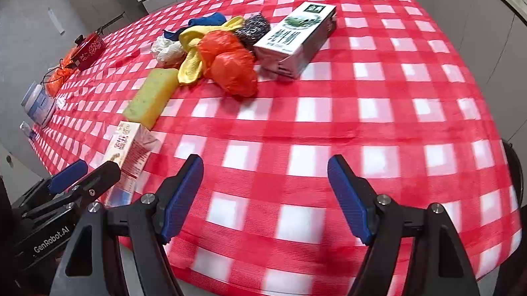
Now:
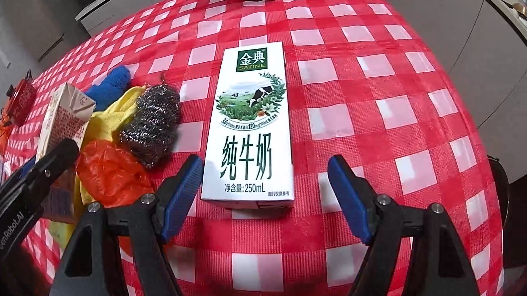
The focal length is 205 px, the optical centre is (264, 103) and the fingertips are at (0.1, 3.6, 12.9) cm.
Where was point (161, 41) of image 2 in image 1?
[250, 4]
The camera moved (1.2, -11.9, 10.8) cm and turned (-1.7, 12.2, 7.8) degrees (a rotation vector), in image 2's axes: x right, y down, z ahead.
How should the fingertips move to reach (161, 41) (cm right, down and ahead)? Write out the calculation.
In image 1: (250, 4)
Lens distortion: too large to triangulate
Estimated depth ≈ 26.5 cm
Right of the camera ≈ -15.1 cm
Down from the camera ≈ -9.0 cm
Offset = (right, down, depth) - fingertips = (-15.1, -9.0, 26.5) - (0.1, 3.6, 12.9) = (-15.2, -12.6, 13.6) cm
Is that point where the fingertips would close? no
